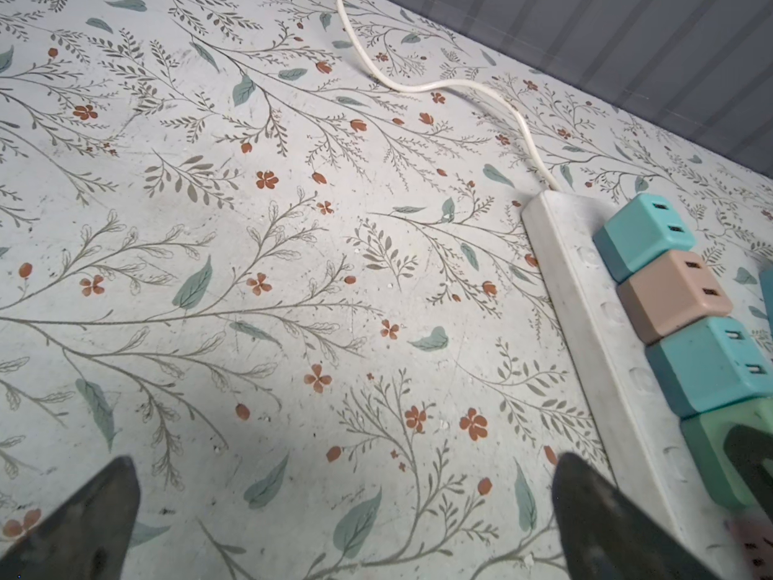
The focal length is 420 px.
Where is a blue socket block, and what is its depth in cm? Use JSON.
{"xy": [648, 231], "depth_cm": 27.0}
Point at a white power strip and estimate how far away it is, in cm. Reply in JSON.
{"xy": [651, 464], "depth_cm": 22.3}
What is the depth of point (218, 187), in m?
0.28
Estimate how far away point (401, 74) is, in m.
0.42
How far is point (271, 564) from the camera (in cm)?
17.9
